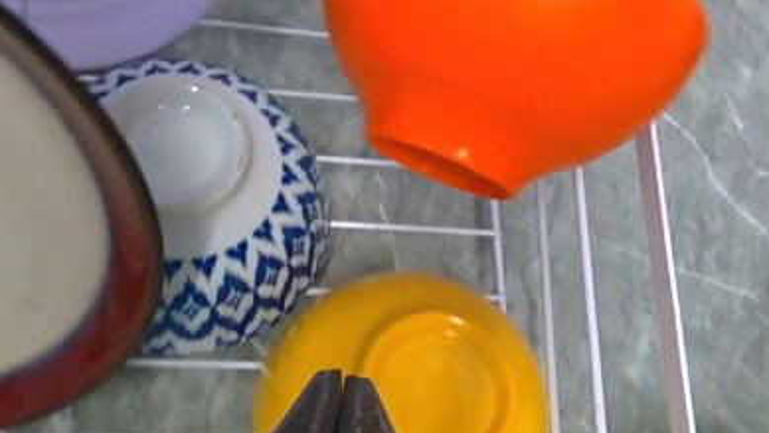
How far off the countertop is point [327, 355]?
Its height is 0.068 m.
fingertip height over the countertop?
I'd estimate 0.171 m.
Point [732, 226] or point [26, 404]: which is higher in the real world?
It's point [26, 404].
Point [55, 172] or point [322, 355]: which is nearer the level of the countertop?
Point [322, 355] is lower.
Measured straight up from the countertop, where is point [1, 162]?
It's 0.122 m up.
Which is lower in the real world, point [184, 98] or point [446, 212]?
It's point [446, 212].
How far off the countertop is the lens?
It's 0.318 m up.
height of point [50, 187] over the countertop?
Its height is 0.115 m.
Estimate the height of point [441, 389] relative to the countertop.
It's 0.081 m up.
